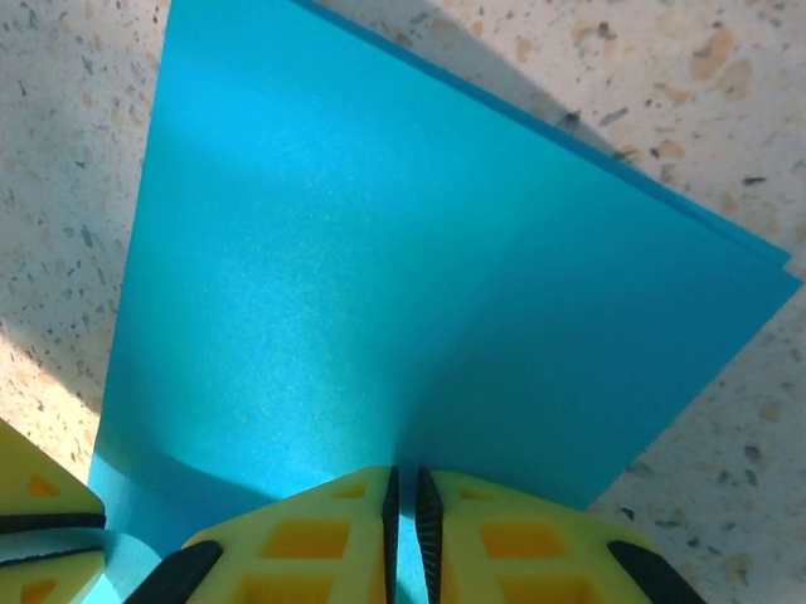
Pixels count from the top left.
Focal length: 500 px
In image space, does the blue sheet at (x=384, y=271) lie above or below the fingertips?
above

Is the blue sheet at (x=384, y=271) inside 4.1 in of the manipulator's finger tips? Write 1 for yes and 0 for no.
1

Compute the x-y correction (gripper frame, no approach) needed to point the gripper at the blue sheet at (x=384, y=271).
left by 0.2 in and up by 1.6 in

